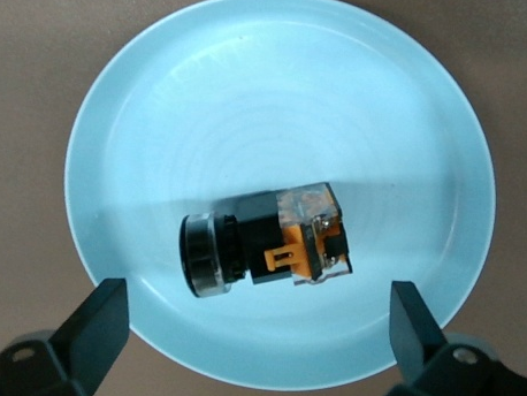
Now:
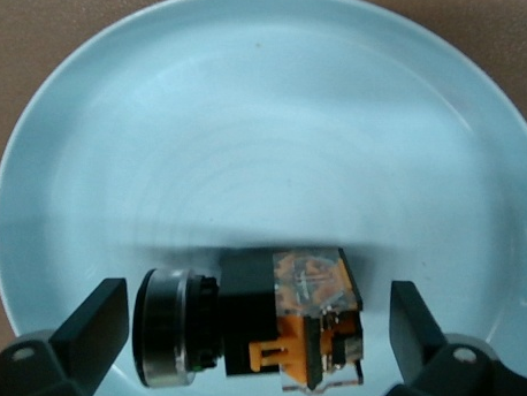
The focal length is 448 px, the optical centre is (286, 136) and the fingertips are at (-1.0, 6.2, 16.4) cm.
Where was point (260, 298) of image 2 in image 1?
[267, 219]
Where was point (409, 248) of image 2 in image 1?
[378, 174]
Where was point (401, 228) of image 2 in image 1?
[370, 161]
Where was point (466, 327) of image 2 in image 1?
[432, 231]
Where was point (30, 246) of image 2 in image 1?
[95, 216]
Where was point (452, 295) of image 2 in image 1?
[417, 207]
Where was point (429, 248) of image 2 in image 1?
[394, 172]
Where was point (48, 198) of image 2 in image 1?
[103, 178]
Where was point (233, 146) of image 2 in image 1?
[235, 116]
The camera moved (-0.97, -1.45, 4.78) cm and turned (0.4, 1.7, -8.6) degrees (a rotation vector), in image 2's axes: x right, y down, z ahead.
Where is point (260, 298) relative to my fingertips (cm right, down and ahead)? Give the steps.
In image 1: (267, 219)
Lens distortion: small
Corrected for the turn = (267, 219) rotated by (-0.4, -1.7, 8.6) degrees = (241, 218)
Shift in y = 218 − 298 = -80 px
Pixels from centre = 218 − 136 = 82 px
Depth = (focal length × move down − pixels from centre × move ahead) ÷ shift = (448 × (-1.45) − 82 × 4.78) ÷ (-80) = (-649.6 − 391.96) ÷ (-80) = -1041.56 ÷ (-80) = 13.0 cm
Right of the camera = (x − centre x) × depth ÷ focal length = (260 − 286) × 13.0 ÷ 448 = -0.8 cm
Down from the camera = (y − centre y) × depth ÷ focal length = (298 − 136) × 13.0 ÷ 448 = 4.7 cm
From the fingertips = (right, down, depth) − fingertips = (-0.8, 4.7, 13.0) − (-1.0, 6.2, 16.4) = (0.2, -1.5, -3.4) cm
Would the fingertips close on that exact spot? maybe
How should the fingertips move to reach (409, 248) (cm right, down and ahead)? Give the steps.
In image 1: (378, 174)
Lens distortion: small
Corrected for the turn = (378, 174) rotated by (-0.4, -1.7, 8.6) degrees = (357, 189)
Shift in y = 189 − 248 = -59 px
Pixels from centre = 189 − 136 = 53 px
Depth = (focal length × move down − pixels from centre × move ahead) ÷ shift = (448 × (-1.45) − 53 × 4.78) ÷ (-59) = (-649.6 − 253.34) ÷ (-59) = -902.94 ÷ (-59) = 15.3 cm
Right of the camera = (x − centre x) × depth ÷ focal length = (409 − 286) × 15.3 ÷ 448 = 4.2 cm
Down from the camera = (y − centre y) × depth ÷ focal length = (248 − 136) × 15.3 ÷ 448 = 3.8 cm
From the fingertips = (right, down, depth) − fingertips = (4.2, 3.8, 15.3) − (-1.0, 6.2, 16.4) = (5.2, -2.4, -1.1) cm
Would the fingertips close on that exact spot? no
